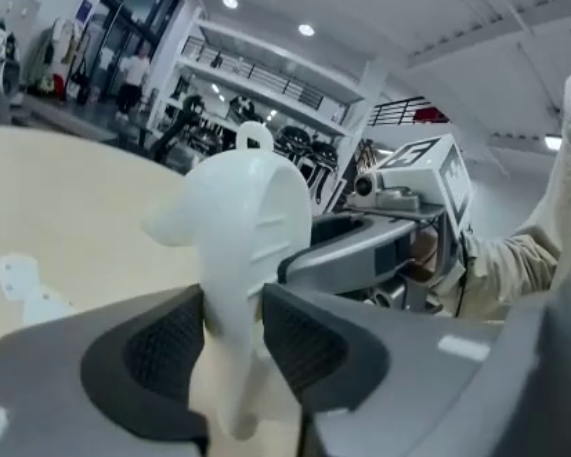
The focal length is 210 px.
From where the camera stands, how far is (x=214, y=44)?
6.007 feet

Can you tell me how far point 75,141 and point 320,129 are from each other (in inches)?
93.37

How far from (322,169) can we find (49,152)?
2065mm

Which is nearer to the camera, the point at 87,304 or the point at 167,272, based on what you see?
the point at 87,304

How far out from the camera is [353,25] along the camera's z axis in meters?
1.917

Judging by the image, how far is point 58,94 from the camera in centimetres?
191.4

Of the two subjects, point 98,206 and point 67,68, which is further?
point 67,68

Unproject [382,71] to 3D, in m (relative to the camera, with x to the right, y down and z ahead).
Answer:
(1.354, -1.921, 2.187)

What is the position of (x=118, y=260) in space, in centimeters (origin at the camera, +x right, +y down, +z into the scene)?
(-24.8, 6.0, 25.6)

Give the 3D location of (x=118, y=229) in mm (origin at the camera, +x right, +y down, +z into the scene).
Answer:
(-295, 14, 301)

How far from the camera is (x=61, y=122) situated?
1530mm

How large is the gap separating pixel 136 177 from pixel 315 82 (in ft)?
7.478

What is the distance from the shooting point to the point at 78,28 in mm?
1440

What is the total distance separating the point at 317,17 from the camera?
189.0 centimetres

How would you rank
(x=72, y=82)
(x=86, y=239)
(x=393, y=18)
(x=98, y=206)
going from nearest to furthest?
(x=86, y=239), (x=98, y=206), (x=393, y=18), (x=72, y=82)

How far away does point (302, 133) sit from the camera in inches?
76.01

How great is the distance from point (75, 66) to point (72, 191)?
510.8 centimetres

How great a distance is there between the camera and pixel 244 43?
5.152ft

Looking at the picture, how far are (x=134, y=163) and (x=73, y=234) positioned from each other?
1.467 feet

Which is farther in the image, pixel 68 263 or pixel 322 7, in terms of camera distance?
pixel 322 7

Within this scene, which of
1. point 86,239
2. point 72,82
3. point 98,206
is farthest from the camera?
point 72,82

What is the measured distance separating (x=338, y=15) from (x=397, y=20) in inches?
28.94

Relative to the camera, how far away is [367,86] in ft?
7.365
